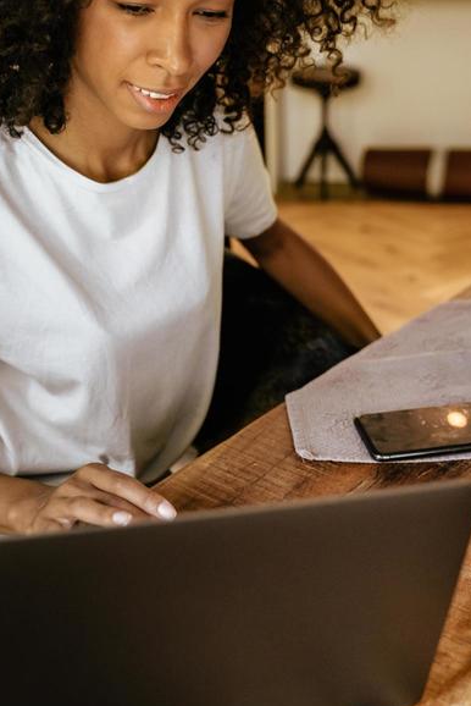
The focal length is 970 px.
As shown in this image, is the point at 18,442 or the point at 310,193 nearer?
the point at 18,442

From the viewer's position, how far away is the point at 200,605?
560 millimetres

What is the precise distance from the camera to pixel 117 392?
116 cm

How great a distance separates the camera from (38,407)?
3.73 ft

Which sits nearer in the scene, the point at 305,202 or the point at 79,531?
the point at 79,531

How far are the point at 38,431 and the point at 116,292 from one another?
189 millimetres

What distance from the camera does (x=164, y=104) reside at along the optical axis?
1072 mm

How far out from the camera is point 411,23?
483 centimetres

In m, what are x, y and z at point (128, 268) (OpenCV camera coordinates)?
(-0.13, -0.10, 1.17)

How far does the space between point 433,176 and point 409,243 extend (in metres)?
0.96

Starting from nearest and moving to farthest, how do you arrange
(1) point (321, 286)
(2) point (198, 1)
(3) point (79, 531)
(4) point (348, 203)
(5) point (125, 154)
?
(3) point (79, 531), (2) point (198, 1), (5) point (125, 154), (1) point (321, 286), (4) point (348, 203)

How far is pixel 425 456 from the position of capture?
95 centimetres

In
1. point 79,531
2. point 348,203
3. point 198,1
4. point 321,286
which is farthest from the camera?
point 348,203

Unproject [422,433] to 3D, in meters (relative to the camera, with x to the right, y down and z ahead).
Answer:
(0.19, 0.08, 0.97)

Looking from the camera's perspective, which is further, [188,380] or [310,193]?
[310,193]

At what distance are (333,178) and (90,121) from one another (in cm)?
413

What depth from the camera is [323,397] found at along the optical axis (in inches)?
41.6

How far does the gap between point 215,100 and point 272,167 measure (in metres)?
3.78

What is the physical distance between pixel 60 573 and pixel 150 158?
32.1 inches

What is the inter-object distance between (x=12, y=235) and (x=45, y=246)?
0.15 feet

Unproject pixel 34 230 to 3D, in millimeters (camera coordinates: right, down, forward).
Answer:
(-230, -140, 1092)

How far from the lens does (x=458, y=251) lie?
4155 mm

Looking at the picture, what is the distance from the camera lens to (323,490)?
90cm
